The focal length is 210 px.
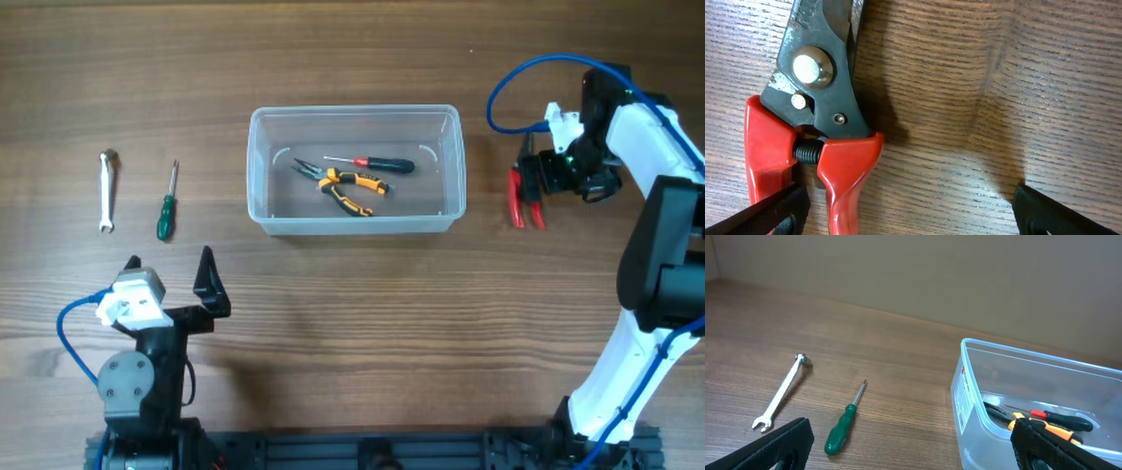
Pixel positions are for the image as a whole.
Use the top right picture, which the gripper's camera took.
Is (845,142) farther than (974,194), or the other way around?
(974,194)

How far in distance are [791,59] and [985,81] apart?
68 millimetres

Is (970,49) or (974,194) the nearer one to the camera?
(970,49)

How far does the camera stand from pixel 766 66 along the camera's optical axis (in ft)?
0.27

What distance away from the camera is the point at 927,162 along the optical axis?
94mm

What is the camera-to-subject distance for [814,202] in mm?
107

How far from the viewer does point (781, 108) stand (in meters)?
0.07

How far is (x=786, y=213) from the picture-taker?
7.8 cm

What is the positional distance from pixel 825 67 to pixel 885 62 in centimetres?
2.2

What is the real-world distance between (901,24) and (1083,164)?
0.10 m

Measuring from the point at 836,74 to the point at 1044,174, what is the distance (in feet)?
0.31

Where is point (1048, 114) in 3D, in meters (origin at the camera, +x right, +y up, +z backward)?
(0.054, 0.001, -0.083)

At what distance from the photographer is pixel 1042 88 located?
8.0 centimetres

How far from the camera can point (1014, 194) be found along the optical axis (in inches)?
3.86

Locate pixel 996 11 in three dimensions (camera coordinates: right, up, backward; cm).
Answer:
(2.9, 3.6, -7.1)

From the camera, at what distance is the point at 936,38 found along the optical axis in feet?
0.25

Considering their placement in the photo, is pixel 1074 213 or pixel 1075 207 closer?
pixel 1074 213
